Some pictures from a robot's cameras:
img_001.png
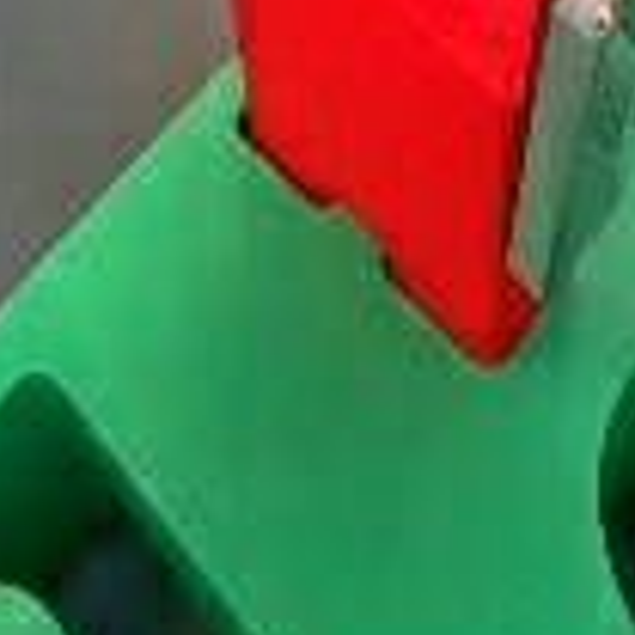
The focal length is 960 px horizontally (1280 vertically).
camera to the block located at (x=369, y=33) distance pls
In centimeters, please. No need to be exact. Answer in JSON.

{"answer_cm": 14}

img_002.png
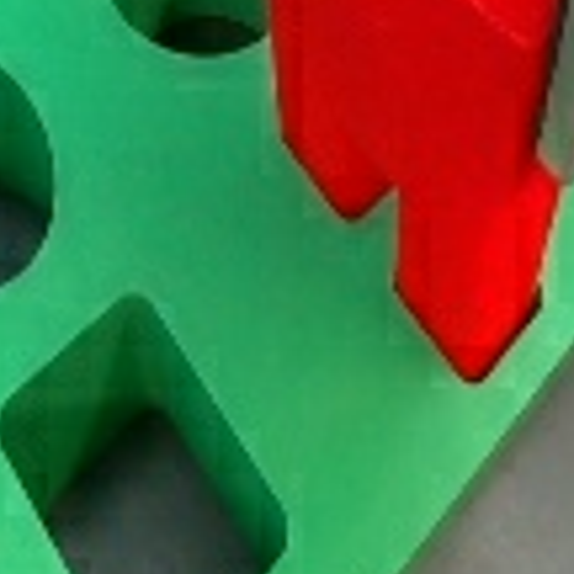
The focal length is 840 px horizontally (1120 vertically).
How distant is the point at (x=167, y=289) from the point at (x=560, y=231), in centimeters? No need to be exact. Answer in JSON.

{"answer_cm": 9}

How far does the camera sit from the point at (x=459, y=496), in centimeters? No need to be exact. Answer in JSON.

{"answer_cm": 17}

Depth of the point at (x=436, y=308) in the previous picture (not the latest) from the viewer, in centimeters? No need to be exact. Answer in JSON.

{"answer_cm": 16}

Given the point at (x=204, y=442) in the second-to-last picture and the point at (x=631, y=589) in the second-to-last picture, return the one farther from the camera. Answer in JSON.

{"answer": "point at (x=631, y=589) in the second-to-last picture"}

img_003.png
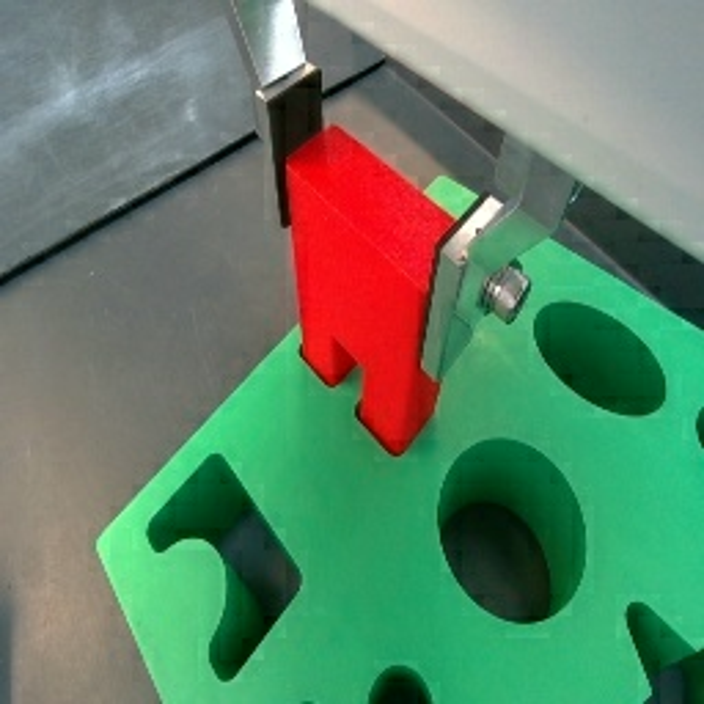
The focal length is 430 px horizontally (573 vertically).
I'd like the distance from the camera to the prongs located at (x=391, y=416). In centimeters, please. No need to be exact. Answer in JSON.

{"answer_cm": 17}

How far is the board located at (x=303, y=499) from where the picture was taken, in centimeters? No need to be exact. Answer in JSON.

{"answer_cm": 17}

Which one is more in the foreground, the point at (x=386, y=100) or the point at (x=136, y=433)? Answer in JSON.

{"answer": "point at (x=136, y=433)"}

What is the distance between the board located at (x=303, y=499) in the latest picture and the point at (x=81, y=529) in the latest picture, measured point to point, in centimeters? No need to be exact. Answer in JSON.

{"answer_cm": 15}

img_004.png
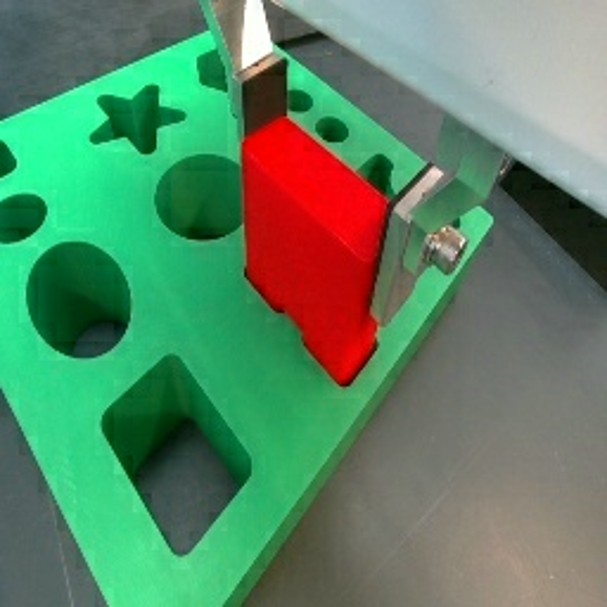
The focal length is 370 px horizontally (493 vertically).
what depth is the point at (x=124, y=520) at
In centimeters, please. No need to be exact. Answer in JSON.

{"answer_cm": 13}

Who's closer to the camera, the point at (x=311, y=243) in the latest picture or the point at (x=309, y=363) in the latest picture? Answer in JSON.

{"answer": "point at (x=311, y=243) in the latest picture"}

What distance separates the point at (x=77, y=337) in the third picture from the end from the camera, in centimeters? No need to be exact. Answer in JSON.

{"answer_cm": 18}

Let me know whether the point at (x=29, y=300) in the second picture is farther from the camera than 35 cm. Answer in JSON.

{"answer": false}

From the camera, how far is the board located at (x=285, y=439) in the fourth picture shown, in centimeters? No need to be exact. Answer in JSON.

{"answer_cm": 14}

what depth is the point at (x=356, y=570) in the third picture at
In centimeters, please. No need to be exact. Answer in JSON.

{"answer_cm": 16}

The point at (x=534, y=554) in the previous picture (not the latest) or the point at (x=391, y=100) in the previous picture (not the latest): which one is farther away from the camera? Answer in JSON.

{"answer": "point at (x=391, y=100) in the previous picture (not the latest)"}

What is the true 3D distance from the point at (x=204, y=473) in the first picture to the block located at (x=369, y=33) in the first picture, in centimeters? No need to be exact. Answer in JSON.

{"answer_cm": 6}

